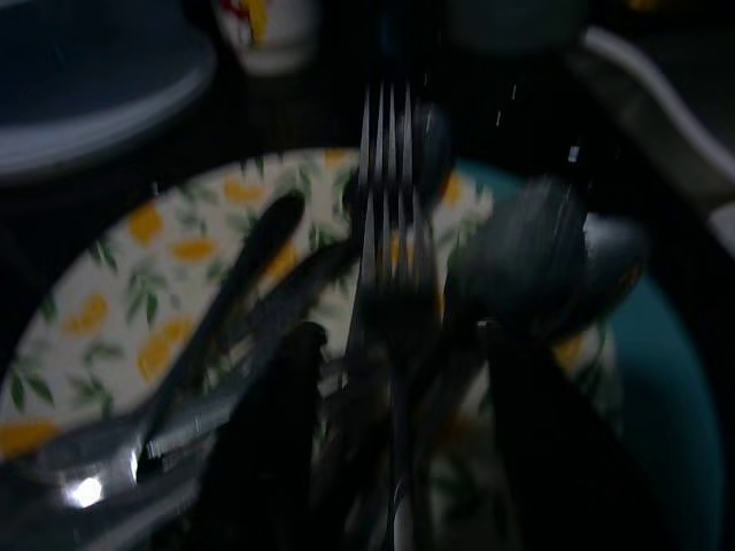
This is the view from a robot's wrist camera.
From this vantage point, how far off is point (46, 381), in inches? 6.1 inches
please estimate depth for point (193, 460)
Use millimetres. 127 millimetres
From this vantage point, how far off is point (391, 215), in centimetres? 16.2 centimetres
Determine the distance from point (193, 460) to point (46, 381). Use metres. 0.068 metres
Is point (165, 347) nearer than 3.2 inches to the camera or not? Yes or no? no
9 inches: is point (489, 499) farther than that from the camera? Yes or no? no
